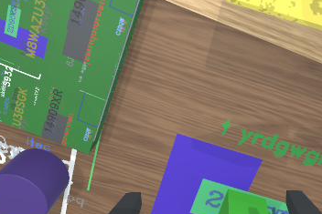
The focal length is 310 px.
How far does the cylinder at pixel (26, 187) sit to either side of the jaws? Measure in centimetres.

That's 11.5 cm left.

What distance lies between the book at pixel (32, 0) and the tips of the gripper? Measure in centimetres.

Around 13.7 cm to the book at pixel (32, 0).

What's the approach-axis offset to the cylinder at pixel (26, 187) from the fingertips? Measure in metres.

About 0.037 m.

